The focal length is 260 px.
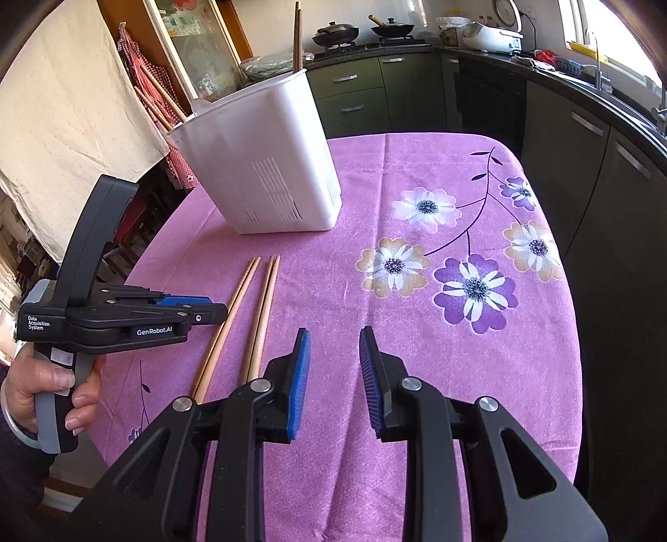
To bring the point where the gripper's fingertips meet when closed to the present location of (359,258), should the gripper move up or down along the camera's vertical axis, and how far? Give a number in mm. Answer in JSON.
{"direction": "up", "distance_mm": 51}

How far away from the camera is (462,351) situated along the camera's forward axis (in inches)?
6.21

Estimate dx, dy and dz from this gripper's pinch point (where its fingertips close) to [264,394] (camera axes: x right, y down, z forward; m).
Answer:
(-0.022, 0.001, -0.056)

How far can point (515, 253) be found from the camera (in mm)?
189

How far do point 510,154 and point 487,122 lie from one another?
932mm

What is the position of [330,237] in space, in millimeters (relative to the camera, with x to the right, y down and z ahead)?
(-1, -38, 261)

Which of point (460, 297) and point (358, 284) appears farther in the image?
point (358, 284)

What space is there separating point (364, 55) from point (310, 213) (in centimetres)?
154.7

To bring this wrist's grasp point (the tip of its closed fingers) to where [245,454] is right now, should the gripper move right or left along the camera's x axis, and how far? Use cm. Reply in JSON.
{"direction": "left", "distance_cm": 2.2}

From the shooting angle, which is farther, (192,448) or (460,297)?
(460,297)

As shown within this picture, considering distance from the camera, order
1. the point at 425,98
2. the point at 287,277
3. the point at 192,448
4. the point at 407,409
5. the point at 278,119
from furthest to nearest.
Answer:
the point at 425,98, the point at 287,277, the point at 278,119, the point at 407,409, the point at 192,448

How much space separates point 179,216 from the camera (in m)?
0.41

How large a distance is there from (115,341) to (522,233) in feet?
1.09

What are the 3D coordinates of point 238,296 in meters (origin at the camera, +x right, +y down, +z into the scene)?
(-0.091, 0.021, 0.240)

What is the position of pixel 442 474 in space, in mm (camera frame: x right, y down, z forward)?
(26, 48, 43)

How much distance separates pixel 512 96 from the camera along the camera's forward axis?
0.60 metres

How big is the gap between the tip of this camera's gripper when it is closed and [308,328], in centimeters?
7.8

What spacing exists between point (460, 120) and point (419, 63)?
0.45 m

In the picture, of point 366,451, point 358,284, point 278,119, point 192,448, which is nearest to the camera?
point 192,448

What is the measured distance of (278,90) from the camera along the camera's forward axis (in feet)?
0.48

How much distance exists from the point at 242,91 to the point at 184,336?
0.23m

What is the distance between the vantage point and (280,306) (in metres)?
0.22

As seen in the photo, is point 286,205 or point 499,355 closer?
point 499,355

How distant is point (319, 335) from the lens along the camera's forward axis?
7.77 inches

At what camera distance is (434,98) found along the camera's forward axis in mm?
1307

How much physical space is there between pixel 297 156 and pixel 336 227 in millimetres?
94

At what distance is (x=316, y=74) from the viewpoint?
1232 mm
